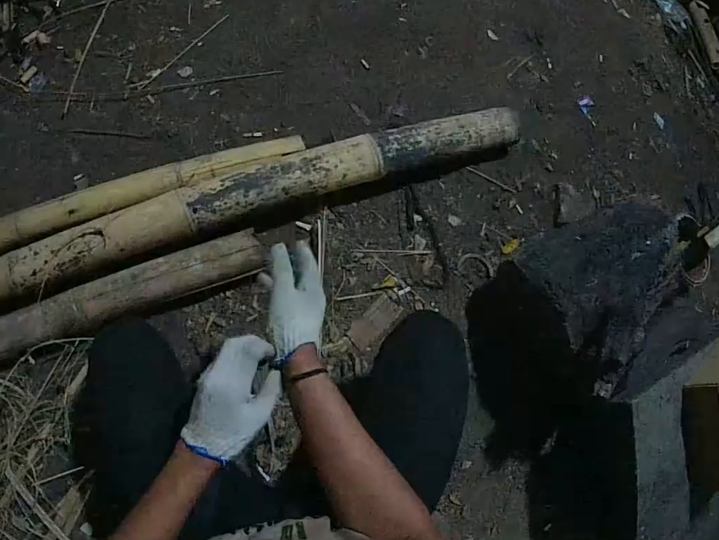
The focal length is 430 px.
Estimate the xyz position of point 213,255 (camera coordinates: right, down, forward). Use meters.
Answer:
(-0.266, -0.027, 0.746)

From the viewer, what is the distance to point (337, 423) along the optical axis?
16.92 inches

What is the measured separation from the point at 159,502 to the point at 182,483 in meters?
0.04

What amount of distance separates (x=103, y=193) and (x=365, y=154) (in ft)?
1.71

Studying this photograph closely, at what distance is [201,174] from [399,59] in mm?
566

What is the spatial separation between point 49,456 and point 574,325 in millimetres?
1035

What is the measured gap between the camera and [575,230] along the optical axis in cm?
80.8

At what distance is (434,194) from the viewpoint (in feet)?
3.04

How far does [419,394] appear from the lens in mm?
1002

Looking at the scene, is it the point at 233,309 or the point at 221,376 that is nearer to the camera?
the point at 221,376

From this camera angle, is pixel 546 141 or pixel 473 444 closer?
pixel 473 444

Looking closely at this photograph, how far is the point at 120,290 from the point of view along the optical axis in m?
0.69

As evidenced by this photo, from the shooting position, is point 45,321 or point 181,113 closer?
point 45,321

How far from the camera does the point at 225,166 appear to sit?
0.78 m

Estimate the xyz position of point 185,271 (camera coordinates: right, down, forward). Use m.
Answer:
(-0.313, 0.002, 0.729)

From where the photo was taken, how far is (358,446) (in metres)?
0.42

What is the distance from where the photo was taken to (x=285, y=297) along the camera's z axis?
49.4 centimetres

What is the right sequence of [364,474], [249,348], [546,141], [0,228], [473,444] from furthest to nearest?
[546,141], [473,444], [0,228], [249,348], [364,474]

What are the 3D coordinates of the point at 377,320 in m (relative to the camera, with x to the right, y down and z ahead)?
(0.037, 0.101, 0.855)

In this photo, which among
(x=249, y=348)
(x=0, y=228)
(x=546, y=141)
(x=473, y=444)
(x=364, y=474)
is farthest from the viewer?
(x=546, y=141)

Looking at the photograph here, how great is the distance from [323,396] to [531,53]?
111.1 centimetres

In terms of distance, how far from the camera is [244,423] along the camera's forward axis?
1.406ft

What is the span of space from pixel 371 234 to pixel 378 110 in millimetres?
295
